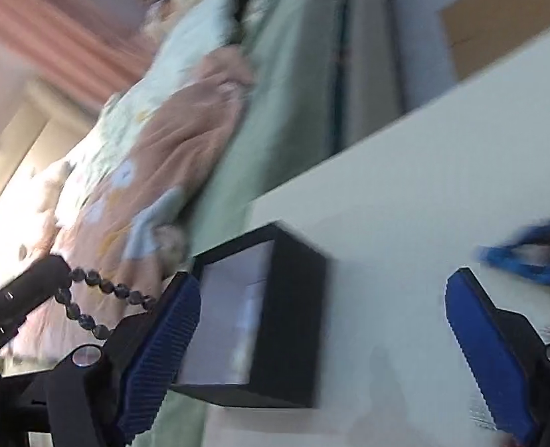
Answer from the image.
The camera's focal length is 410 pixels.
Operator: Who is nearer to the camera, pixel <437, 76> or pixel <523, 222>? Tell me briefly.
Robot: The nearer one is pixel <523, 222>.
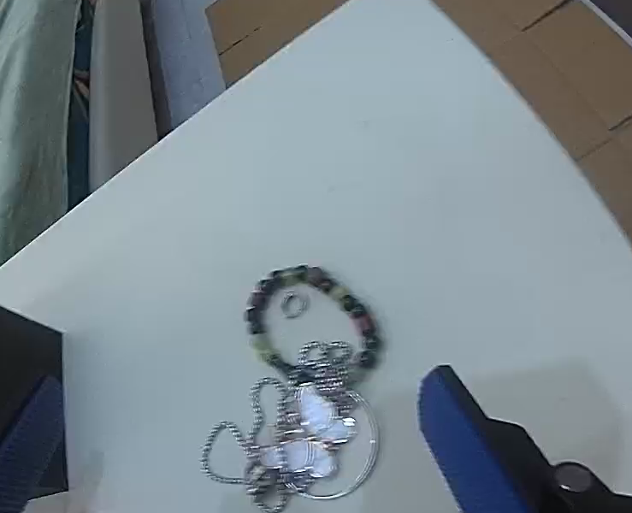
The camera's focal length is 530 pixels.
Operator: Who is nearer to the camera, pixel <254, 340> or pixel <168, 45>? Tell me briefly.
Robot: The nearer one is pixel <254, 340>.
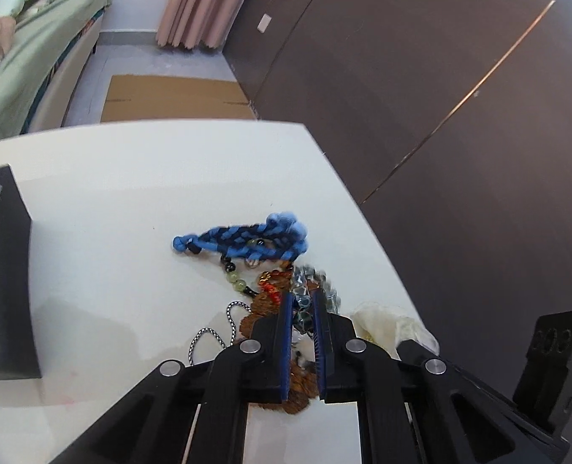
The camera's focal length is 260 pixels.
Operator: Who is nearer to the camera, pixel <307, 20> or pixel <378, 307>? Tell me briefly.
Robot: The nearer one is pixel <378, 307>.
